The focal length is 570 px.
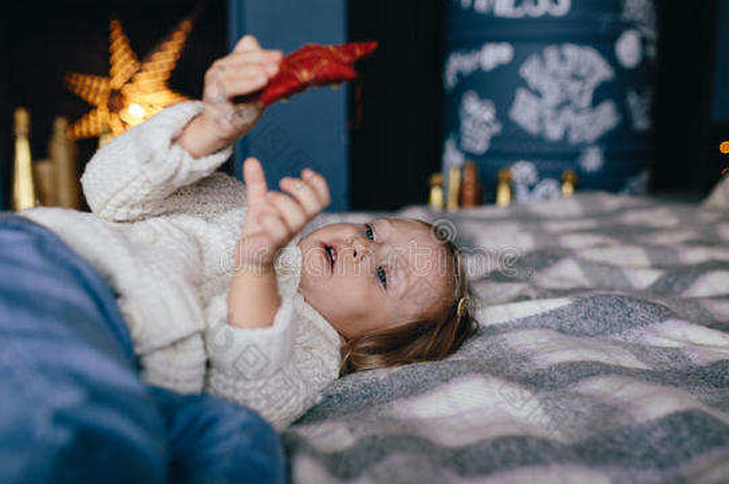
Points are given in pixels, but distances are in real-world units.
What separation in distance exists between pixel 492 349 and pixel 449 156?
4.47 ft

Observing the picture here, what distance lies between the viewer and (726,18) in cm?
198

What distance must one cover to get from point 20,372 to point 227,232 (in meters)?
0.35

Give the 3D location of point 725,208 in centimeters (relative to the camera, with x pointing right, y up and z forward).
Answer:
(91, 8, 141)

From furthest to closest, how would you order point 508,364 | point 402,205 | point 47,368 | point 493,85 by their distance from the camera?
point 402,205 → point 493,85 → point 508,364 → point 47,368

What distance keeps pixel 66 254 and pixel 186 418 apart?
0.61 feet

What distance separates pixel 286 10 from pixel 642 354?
4.73ft

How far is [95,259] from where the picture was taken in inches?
22.5

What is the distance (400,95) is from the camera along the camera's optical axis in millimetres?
2386

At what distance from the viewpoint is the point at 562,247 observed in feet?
3.93

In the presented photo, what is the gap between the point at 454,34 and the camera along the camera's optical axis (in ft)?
6.31

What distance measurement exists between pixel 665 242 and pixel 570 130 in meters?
0.72

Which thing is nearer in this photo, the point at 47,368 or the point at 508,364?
the point at 47,368

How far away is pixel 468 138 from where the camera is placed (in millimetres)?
1935

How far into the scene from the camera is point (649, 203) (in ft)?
5.06

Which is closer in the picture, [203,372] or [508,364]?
[203,372]

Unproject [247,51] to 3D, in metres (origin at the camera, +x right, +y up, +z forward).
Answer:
(-0.12, 0.19, 0.57)

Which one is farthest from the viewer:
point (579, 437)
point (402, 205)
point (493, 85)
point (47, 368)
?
point (402, 205)

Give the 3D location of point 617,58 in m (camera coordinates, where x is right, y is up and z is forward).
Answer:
(0.80, 0.58, 1.79)

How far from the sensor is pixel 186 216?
2.40ft

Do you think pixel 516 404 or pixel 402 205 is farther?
pixel 402 205

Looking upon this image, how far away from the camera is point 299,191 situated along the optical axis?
0.54 meters

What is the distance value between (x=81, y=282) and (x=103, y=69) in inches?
68.2
